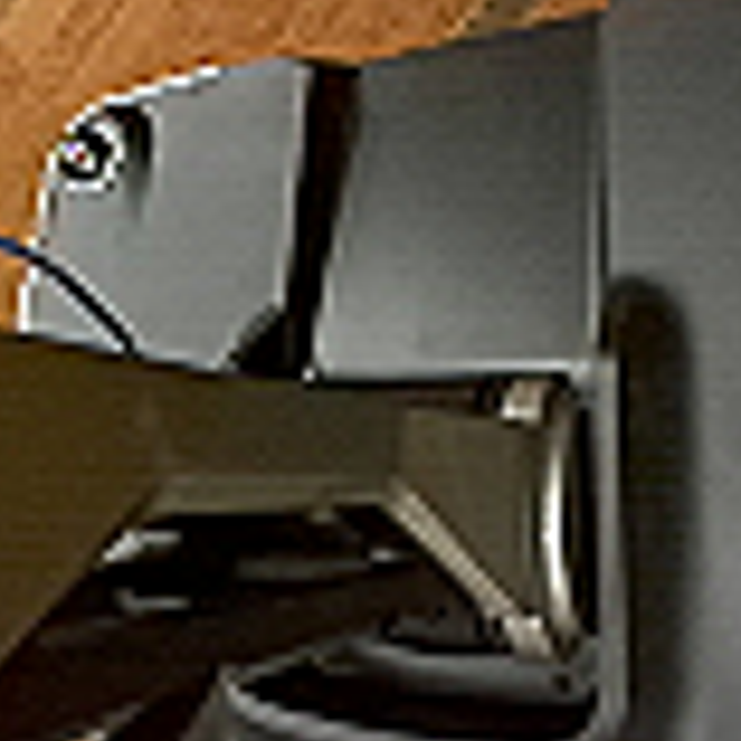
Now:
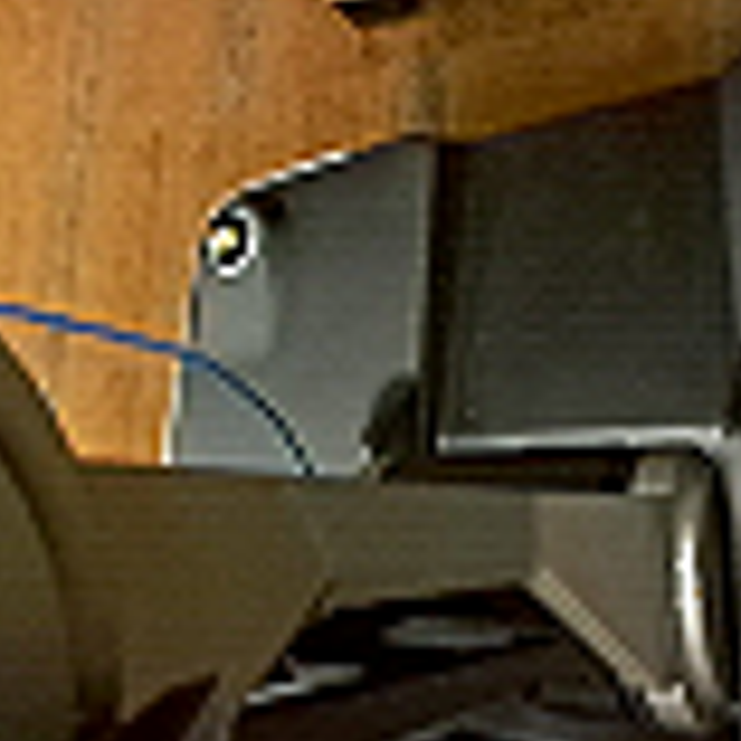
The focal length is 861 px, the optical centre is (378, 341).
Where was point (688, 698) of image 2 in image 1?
[546, 628]
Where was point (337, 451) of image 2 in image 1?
hidden
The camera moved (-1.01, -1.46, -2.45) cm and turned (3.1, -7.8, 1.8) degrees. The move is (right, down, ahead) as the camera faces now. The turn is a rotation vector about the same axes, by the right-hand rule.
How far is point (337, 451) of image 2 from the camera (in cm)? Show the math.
Same point in image 1: hidden, so can't triangulate
Estimated depth ≈ 56.5 cm
